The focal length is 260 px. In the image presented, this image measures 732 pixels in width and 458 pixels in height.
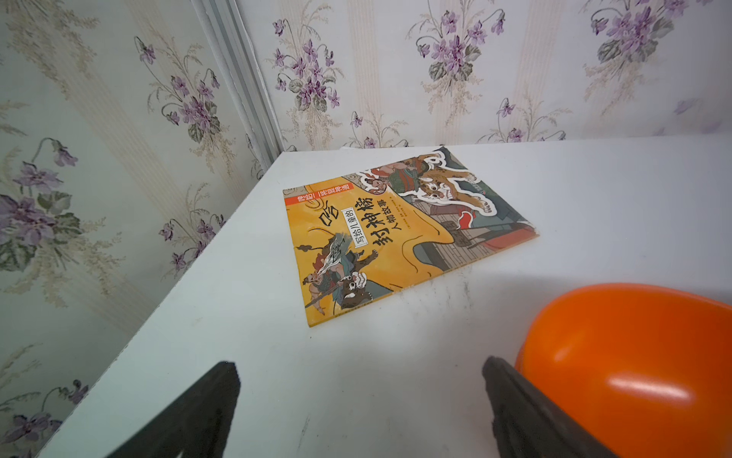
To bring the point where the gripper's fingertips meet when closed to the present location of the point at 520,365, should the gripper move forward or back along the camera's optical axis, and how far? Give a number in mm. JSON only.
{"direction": "forward", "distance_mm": 35}

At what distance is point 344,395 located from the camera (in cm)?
17.7

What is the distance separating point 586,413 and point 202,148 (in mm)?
464

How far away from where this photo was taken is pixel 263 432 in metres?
0.169

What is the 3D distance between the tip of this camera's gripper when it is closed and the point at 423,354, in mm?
110

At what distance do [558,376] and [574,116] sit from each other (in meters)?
0.386

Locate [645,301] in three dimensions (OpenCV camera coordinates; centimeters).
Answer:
(14.4, 3.6, 13.0)

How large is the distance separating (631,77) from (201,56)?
587 millimetres

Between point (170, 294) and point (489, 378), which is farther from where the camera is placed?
point (170, 294)

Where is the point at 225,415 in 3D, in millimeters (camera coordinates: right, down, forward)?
(-46, 60, 88)

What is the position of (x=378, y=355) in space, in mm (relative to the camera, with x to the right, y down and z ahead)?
(12, 91, 193)

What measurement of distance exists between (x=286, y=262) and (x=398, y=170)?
0.179m

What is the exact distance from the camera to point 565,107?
1.222 feet

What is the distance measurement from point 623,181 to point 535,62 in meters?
0.184

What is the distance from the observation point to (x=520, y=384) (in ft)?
0.255

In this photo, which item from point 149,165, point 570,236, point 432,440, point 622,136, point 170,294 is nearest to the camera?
point 432,440

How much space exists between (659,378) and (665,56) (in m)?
0.403

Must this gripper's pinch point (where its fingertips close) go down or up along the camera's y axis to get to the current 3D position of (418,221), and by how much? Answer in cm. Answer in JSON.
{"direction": "up", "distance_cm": 5.4}

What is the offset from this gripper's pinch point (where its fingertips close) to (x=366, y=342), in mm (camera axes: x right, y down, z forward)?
(4, 35, 106)

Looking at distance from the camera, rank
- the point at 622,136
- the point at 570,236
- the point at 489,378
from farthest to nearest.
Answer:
the point at 622,136 > the point at 570,236 > the point at 489,378

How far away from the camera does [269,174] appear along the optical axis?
0.422 m

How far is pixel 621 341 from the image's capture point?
0.136 metres

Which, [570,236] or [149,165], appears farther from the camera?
[149,165]

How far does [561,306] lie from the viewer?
141 millimetres

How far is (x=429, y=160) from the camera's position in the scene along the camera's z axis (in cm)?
35.0

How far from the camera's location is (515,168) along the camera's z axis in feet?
1.095

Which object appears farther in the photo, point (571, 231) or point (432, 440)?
point (571, 231)
